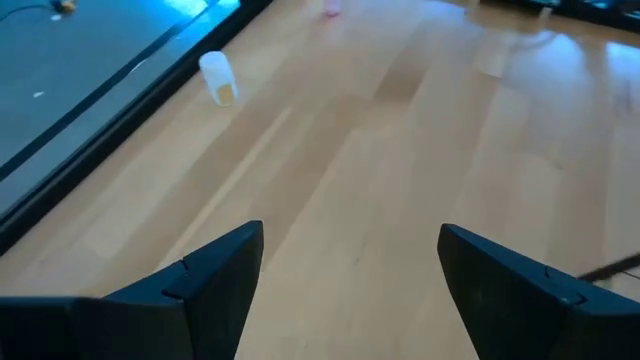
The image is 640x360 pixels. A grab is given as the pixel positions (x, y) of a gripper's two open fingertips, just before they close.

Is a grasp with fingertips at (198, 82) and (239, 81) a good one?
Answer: Yes

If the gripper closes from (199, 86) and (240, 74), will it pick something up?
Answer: Yes

